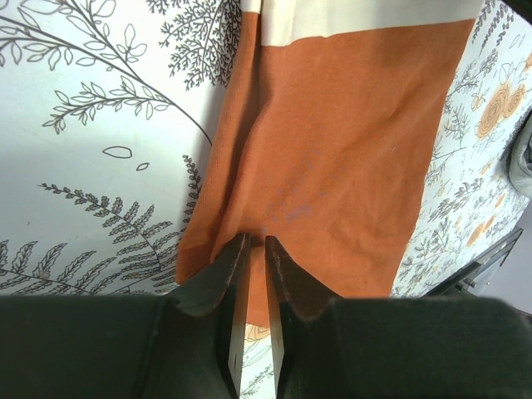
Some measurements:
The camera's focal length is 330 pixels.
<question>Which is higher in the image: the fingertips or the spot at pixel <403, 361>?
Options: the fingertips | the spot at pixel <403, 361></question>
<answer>the fingertips</answer>
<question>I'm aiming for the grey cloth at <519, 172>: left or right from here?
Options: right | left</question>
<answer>right</answer>
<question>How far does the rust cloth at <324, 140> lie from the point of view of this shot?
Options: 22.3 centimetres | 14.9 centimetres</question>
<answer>14.9 centimetres</answer>
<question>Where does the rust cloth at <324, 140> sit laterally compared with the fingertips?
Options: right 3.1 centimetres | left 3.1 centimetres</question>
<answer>right 3.1 centimetres</answer>
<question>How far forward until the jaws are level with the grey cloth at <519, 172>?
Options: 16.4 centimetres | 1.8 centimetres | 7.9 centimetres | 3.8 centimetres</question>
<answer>16.4 centimetres</answer>
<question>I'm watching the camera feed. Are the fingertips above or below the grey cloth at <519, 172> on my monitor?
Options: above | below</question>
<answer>below</answer>
